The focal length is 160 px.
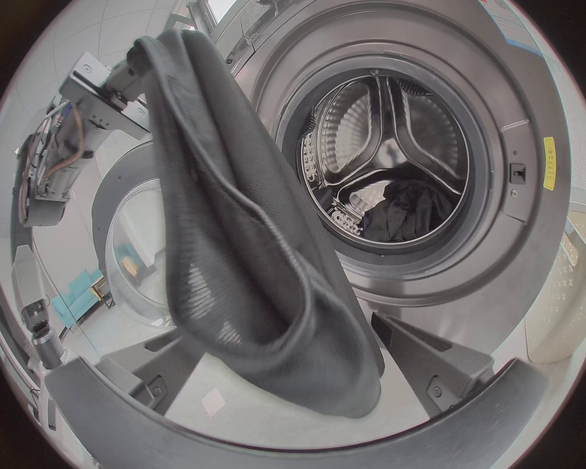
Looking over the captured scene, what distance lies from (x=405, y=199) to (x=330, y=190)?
285mm

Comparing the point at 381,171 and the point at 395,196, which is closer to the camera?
the point at 395,196

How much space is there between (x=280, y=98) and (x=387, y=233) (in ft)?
1.055

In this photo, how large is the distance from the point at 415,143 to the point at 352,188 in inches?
9.72

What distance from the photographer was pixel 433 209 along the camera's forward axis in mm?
238

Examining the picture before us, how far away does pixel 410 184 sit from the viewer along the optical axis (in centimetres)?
27.4

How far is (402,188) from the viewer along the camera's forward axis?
0.964 feet

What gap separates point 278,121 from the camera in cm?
21.6

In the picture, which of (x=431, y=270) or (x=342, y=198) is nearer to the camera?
(x=431, y=270)

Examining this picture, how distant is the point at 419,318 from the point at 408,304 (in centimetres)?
4.4

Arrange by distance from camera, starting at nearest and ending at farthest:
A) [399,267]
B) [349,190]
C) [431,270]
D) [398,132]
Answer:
[431,270] → [399,267] → [398,132] → [349,190]

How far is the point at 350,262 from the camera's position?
0.289 m

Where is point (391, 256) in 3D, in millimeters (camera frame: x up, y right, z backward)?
(-40, 179, -262)

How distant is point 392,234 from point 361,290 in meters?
0.132

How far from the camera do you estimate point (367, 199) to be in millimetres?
493

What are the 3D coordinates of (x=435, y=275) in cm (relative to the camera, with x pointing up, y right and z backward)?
(-6.0, 20.6, -17.9)

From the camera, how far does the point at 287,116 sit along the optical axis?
20.2 cm

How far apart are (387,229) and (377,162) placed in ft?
0.701

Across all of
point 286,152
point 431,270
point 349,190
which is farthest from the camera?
point 349,190

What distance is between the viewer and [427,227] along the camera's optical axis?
0.238m

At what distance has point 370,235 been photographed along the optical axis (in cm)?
33.8

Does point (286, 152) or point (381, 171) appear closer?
point (286, 152)

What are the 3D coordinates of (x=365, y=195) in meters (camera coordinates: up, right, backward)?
(0.128, 0.237, -0.491)
